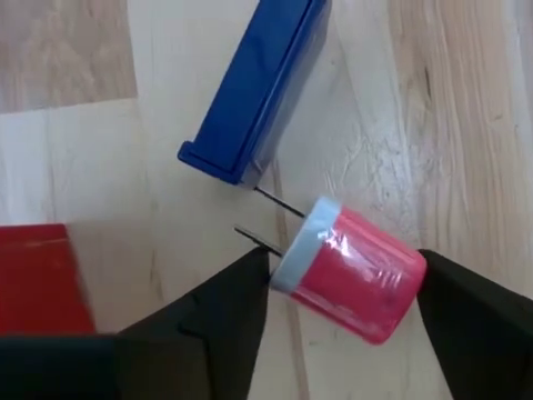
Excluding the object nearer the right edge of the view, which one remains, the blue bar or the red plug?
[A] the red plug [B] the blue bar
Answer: [B]
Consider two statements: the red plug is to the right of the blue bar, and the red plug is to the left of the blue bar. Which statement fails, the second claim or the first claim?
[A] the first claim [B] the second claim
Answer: [B]
